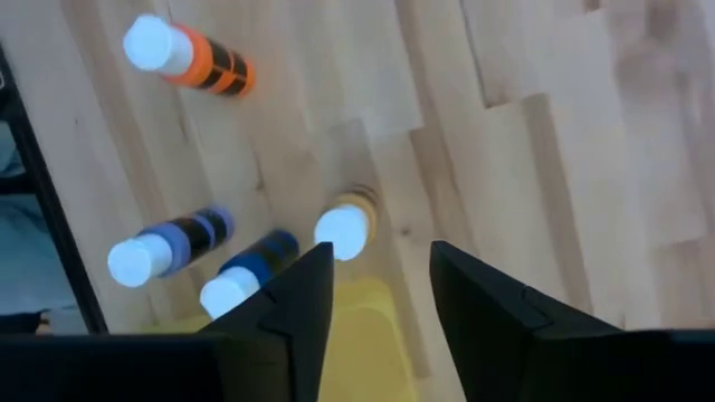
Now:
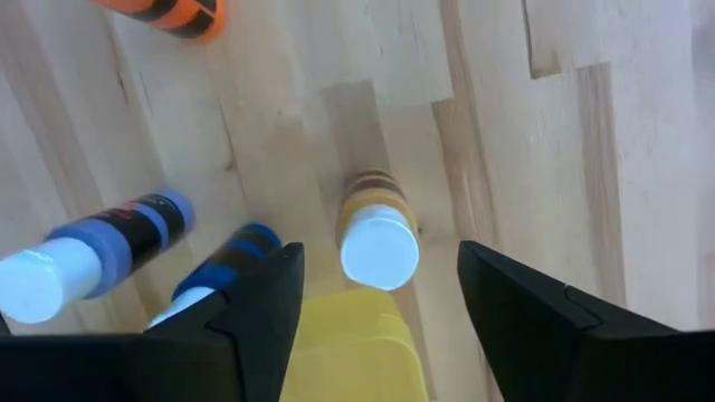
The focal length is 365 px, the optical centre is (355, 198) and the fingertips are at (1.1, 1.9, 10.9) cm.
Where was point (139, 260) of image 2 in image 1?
[195, 254]
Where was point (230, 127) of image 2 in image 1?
[259, 158]
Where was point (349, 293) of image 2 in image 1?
[351, 282]
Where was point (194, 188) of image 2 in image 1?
[234, 203]
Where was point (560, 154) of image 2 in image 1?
[515, 166]
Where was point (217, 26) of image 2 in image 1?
[247, 88]
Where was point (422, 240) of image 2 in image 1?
[407, 240]
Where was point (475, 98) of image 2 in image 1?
[442, 126]
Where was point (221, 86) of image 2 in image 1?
[252, 129]
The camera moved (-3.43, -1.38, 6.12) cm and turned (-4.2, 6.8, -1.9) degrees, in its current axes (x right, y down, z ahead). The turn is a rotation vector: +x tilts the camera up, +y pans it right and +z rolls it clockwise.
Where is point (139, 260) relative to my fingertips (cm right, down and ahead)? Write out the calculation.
In image 1: (195, 254)
Lens distortion: small
With the camera's turn undone = (195, 254) rotated by (4.2, -6.8, 1.9) degrees = (140, 223)
Parallax in y = 223 - 260 = -37 px
Pixels from centre = 223 - 198 = 25 px
Depth = (focal length * move down - pixels from centre * move ahead) / parallax = (365 * (-1.38) - 25 * 6.12) / (-37) = (-503.7 - 153) / (-37) = -656.7 / (-37) = 17.7 cm
Right of the camera: about -10.6 cm
Down from the camera: about 3.1 cm
Offset = (right, down, depth) - fingertips = (-10.6, 3.1, 17.7) - (1.1, 1.9, 10.9) = (-11.7, 1.2, 6.8) cm
Would closing now pinch that exact spot? no
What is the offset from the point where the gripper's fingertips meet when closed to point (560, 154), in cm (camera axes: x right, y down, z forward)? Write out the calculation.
In image 1: (515, 166)
Lens distortion: small
With the camera's turn undone = (515, 166) rotated by (4.2, -6.8, 1.9) degrees = (468, 145)
Parallax in x = 468 - 560 = -92 px
Pixels from centre = 468 - 355 = 113 px
Depth = (focal length * move right - pixels from centre * move ahead) / parallax = (365 * (-3.43) - 113 * 6.12) / (-92) = (-1251.95 - 691.56) / (-92) = -1943.51 / (-92) = 21.1 cm
Right of the camera = (x - centre x) * depth / focal length = (560 - 355) * 21.1 / 365 = 11.9 cm
Down from the camera = (y - centre y) * depth / focal length = (154 - 198) * 21.1 / 365 = -2.5 cm
Offset = (right, down, depth) - fingertips = (11.9, -2.5, 21.1) - (1.1, 1.9, 10.9) = (10.8, -4.4, 10.2) cm
Would closing now pinch that exact spot? no
